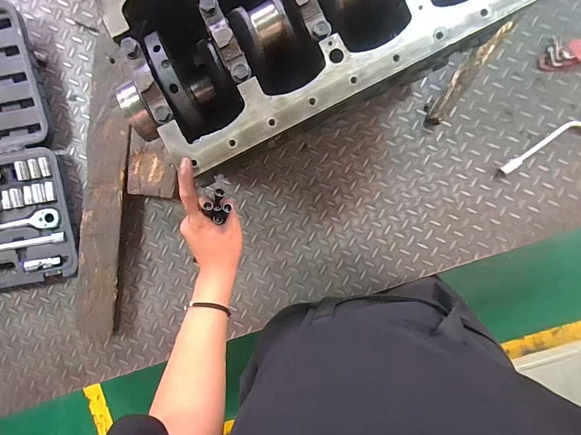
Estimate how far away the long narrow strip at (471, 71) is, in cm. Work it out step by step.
Edges: (515, 19), (424, 124)
Actual size ≈ 28.0 cm
Apparent size = sqrt((515 - 424)^2 + (124 - 19)^2) = 139 px
Focal length ≈ 350 px
Depth = focal length * actual size / apparent size = 350 * 28.0 / 139 = 70.5 cm
